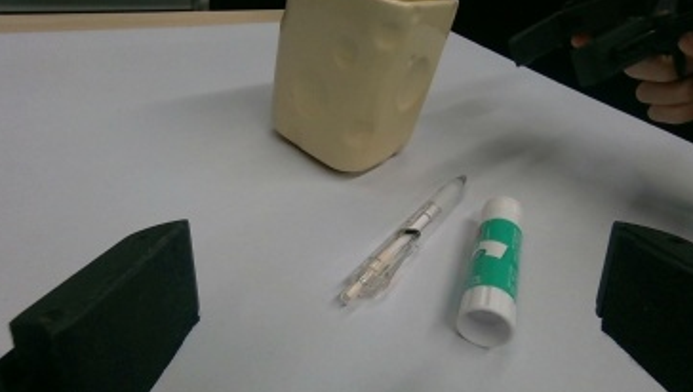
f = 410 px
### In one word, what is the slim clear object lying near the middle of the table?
Pen

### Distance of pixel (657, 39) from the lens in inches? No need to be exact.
9

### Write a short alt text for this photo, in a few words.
Gripper view of stationery on a white table

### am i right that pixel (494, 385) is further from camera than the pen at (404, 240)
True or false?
False.

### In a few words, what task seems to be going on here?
Picking up items from a table

